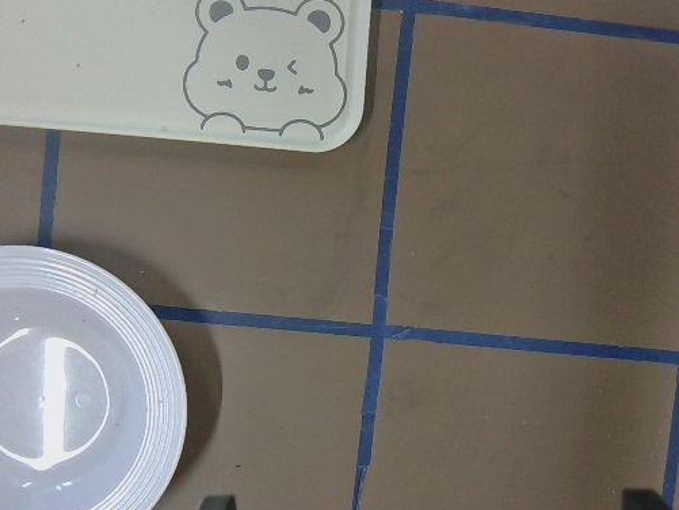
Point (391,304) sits 46.7 centimetres from the camera.
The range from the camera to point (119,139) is 46.6 centimetres.
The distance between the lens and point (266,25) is 46.0 centimetres.
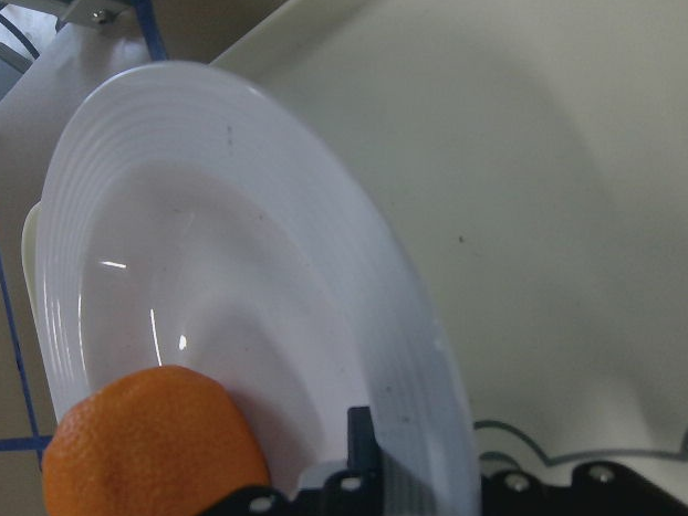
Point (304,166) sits 12.6 centimetres from the camera.
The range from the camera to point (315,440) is 17.9 centimetres.
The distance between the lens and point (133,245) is 20.2 centimetres.
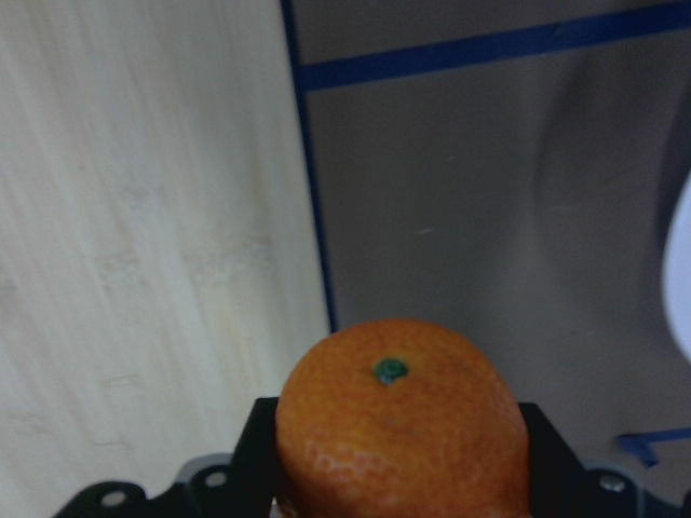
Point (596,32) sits 18.5 centimetres from the camera.
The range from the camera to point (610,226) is 22.4 centimetres.
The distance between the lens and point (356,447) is 13.0 centimetres.
